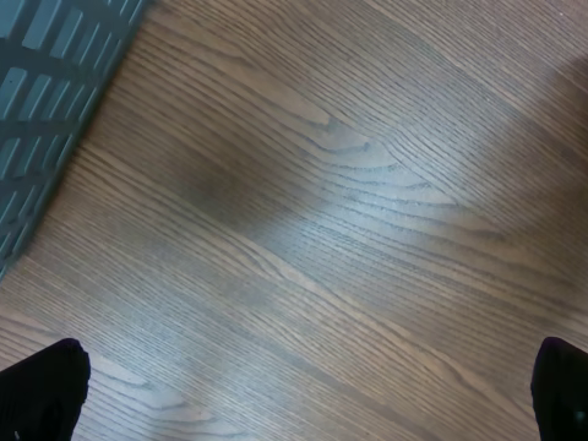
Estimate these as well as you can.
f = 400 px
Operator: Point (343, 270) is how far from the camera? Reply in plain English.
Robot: From where the picture was taken, point (343, 270) is about 34.9 centimeters away.
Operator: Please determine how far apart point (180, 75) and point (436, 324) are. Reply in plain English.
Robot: The distance separating point (180, 75) and point (436, 324) is roughly 30.7 centimeters.
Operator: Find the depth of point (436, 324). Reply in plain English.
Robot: The distance between the camera and point (436, 324) comes out to 36.0 centimeters.
